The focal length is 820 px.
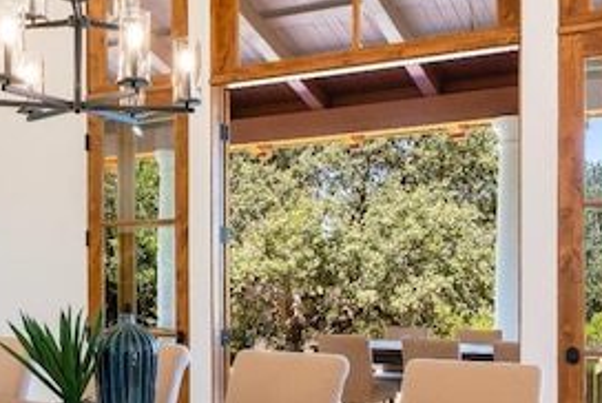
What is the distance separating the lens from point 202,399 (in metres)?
4.42

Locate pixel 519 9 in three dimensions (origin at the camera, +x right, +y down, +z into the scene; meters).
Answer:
(0.99, -0.86, 3.90)

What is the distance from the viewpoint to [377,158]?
1047 centimetres

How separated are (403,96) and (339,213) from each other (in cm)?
339

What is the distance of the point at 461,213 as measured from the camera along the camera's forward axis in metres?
9.90

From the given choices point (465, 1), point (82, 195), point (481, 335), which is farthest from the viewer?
point (481, 335)

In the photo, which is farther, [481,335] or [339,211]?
[339,211]

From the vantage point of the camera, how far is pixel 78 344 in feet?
7.75

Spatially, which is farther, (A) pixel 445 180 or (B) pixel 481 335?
(A) pixel 445 180

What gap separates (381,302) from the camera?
9.78 meters

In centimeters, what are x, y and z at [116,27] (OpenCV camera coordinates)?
(-58, -53, 257)

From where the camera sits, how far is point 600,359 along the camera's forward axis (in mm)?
3596

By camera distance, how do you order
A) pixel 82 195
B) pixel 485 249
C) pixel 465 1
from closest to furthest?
pixel 465 1 < pixel 82 195 < pixel 485 249

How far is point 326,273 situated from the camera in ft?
32.6

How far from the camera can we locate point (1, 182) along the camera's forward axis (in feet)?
17.1

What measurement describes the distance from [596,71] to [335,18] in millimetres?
1350

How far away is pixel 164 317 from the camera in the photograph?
4.62m

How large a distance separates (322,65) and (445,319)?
5.90 meters

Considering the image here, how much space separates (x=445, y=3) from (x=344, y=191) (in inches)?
249

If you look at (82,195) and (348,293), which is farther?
(348,293)

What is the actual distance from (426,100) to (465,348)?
225cm

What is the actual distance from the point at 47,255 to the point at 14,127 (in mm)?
855

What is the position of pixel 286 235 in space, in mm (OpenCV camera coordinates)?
(-187, 438, 10124)
